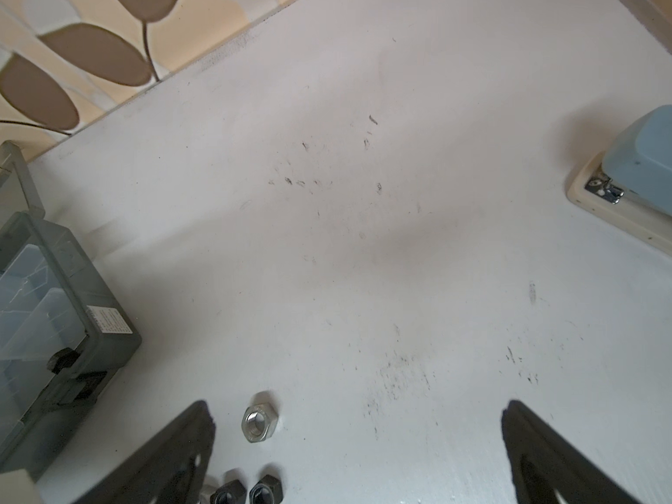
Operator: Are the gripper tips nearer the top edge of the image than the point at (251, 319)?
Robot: no
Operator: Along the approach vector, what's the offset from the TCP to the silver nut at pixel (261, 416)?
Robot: 94 mm
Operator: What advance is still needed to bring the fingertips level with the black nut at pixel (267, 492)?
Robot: 59 mm
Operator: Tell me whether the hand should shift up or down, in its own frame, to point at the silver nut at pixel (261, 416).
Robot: down
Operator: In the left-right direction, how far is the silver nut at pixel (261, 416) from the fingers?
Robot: 77 mm to the left
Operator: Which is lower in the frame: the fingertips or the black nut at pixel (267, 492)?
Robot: the black nut at pixel (267, 492)
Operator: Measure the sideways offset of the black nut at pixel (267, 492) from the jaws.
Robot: 67 mm to the left
